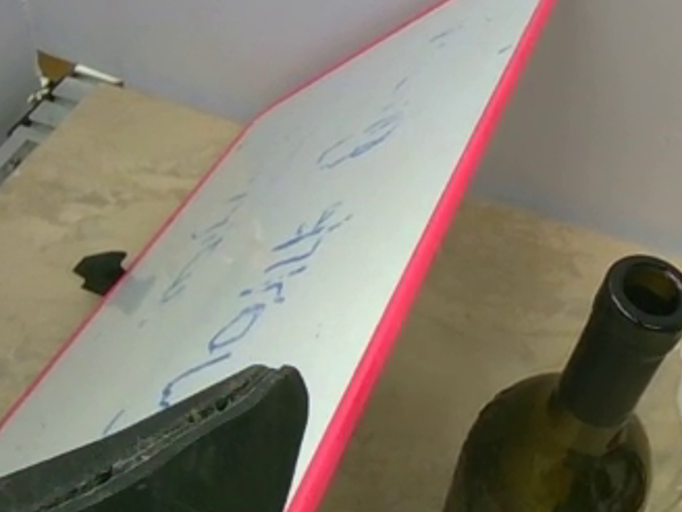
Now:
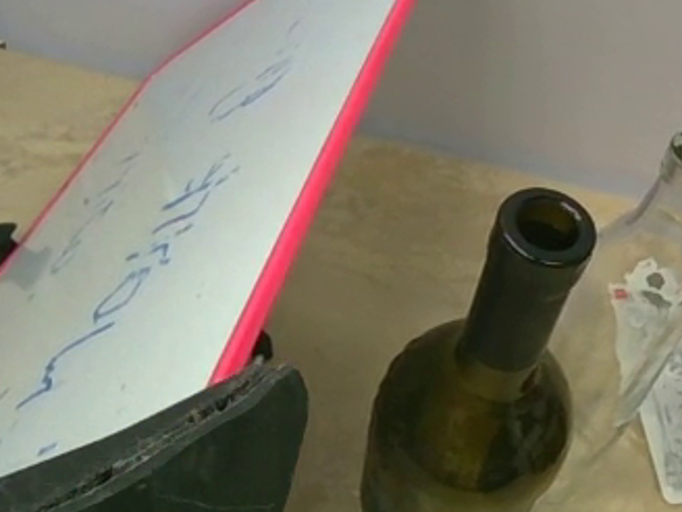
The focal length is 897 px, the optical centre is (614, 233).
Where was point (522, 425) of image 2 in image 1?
[600, 480]
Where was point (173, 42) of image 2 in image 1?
[277, 90]
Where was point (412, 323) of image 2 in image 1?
[484, 372]
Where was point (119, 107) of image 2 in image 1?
[222, 147]
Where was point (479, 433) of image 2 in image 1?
[563, 485]
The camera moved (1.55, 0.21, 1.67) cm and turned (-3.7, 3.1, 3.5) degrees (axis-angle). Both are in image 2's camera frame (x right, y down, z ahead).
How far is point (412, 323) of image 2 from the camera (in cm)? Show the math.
Match in image 1: (484, 372)
Lens distortion: small
With the camera's turn undone = (484, 372) rotated by (3.7, -3.1, -3.5) degrees = (442, 323)
Parallax in x = 442 − 412 = 30 px
Pixels from centre = 442 − 614 = -172 px
Depth = (focal length × move right − pixels from centre × move ahead) ÷ parallax = (897 × 1.55 − (-172) × 1.67) ÷ 30 = (1390.35 − (-287.24)) ÷ 30 = 1677.59 ÷ 30 = 55.9 cm
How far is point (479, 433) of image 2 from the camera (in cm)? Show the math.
Match in image 1: (563, 485)
Lens distortion: small
With the camera's turn undone = (563, 485) rotated by (3.7, -3.1, -3.5) degrees = (529, 429)
Parallax in x = 529 − 479 = 50 px
Pixels from centre = 529 − 614 = -85 px
Depth = (focal length × move right − pixels from centre × move ahead) ÷ parallax = (897 × 1.55 − (-85) × 1.67) ÷ 50 = (1390.35 − (-141.95)) ÷ 50 = 1532.3 ÷ 50 = 30.6 cm
